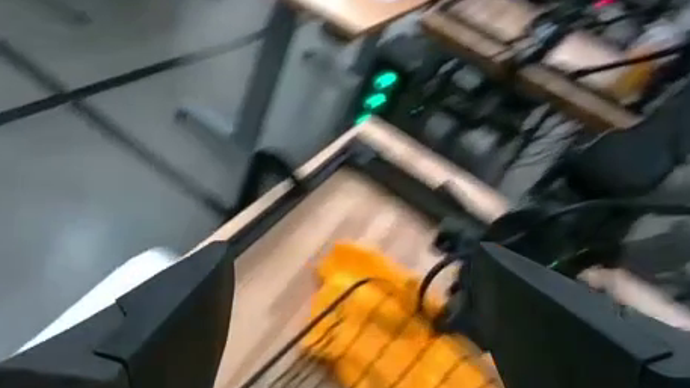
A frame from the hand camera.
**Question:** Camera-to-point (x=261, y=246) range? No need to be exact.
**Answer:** Roughly 61 cm

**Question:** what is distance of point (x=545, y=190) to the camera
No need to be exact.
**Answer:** Roughly 48 cm

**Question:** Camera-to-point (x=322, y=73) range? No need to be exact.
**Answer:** Roughly 310 cm

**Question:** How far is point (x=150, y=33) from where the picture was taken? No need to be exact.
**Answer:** Roughly 264 cm

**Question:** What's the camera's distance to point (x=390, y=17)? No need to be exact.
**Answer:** Roughly 157 cm

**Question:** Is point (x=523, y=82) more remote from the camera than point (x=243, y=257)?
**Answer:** Yes

